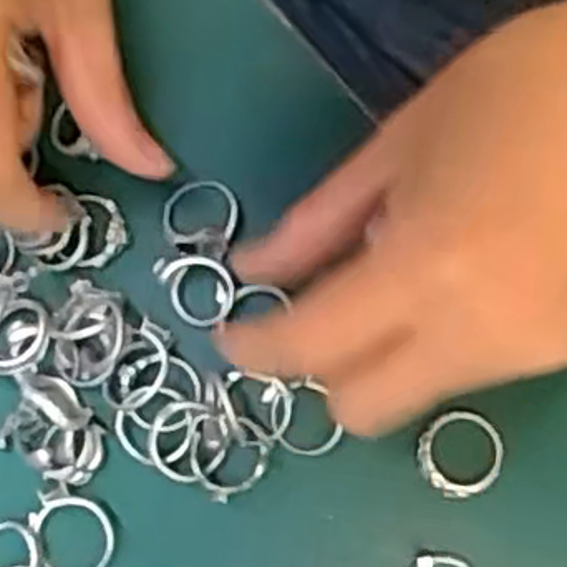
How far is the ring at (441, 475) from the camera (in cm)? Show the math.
Edge pixels: (459, 408), (459, 499)
Real size: about 2.4 cm
Size in pixels = 499 - 408 = 91 px
Focal length: about 1050 px
Distance = focal length * real size / size in pixels = 1050 * 2.4 / 91 = 27.7 cm
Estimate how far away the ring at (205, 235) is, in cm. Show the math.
Edge pixels: (161, 219), (241, 219)
Real size: about 2.3 cm
Size in pixels = 241 - 161 = 80 px
Distance = focal length * real size / size in pixels = 1050 * 2.3 / 80 = 30.2 cm
